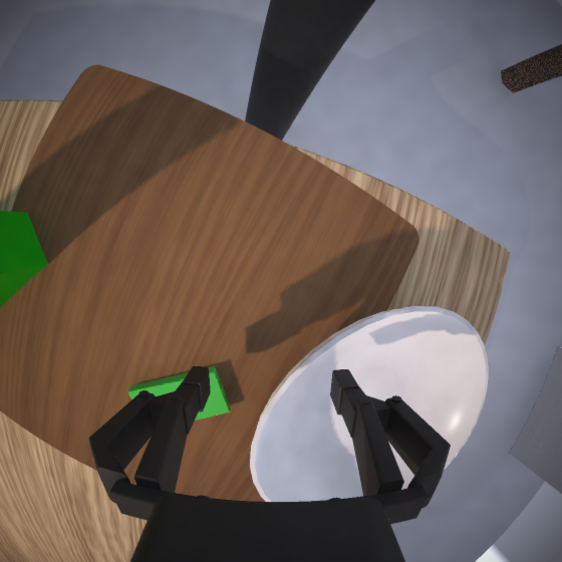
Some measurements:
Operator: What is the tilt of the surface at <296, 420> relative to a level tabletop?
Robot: 28°
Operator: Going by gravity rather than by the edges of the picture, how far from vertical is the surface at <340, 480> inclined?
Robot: 53°
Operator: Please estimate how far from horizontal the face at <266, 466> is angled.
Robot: 58°
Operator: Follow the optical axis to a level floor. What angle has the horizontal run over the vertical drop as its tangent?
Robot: 14°
